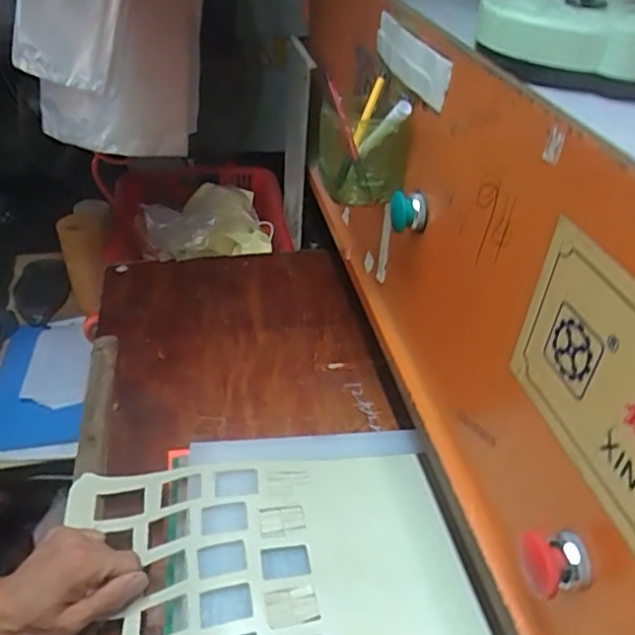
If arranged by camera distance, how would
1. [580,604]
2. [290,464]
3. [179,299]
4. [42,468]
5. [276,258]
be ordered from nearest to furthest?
[580,604], [290,464], [179,299], [276,258], [42,468]

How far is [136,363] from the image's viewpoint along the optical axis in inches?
31.09

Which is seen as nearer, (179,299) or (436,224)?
(436,224)

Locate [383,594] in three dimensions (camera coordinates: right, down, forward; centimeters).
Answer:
(5.7, 24.0, 51.2)

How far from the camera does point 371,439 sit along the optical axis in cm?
64.9

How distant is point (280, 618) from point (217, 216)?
2.997 ft

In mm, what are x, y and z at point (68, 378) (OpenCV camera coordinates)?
(-437, 106, 1034)

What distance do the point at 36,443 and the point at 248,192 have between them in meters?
0.700

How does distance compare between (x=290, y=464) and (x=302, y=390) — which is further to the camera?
(x=302, y=390)

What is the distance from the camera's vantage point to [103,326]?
2.793 ft

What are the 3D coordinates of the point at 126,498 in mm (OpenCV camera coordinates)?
(-192, 182, 592)

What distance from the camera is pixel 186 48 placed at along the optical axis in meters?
0.844

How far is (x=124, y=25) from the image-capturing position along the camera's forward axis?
0.708m

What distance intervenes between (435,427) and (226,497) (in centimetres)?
21.4

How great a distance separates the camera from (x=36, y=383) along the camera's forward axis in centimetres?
101.8

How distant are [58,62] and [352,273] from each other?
43.3cm

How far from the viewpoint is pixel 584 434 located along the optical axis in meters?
0.337

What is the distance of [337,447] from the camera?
2.090ft

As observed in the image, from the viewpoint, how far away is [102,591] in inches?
18.98

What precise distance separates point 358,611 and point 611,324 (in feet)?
1.087

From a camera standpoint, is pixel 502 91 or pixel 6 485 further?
pixel 6 485

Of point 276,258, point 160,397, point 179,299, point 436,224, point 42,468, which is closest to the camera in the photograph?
point 436,224

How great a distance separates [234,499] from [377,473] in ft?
0.489
